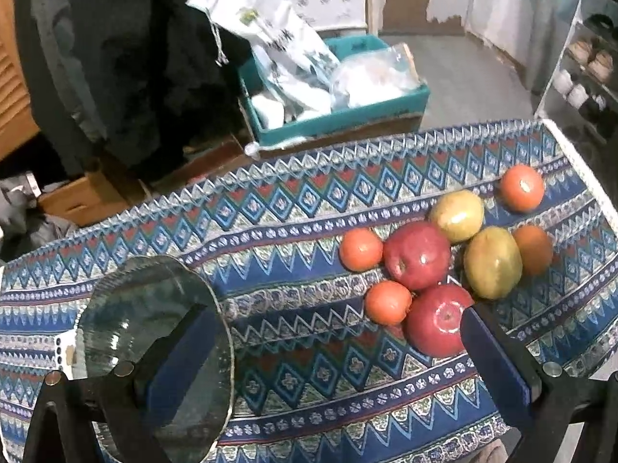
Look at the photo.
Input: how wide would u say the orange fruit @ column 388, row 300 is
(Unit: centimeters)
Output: ~4.3 cm
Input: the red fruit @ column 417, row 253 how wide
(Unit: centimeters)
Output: ~6.7 cm
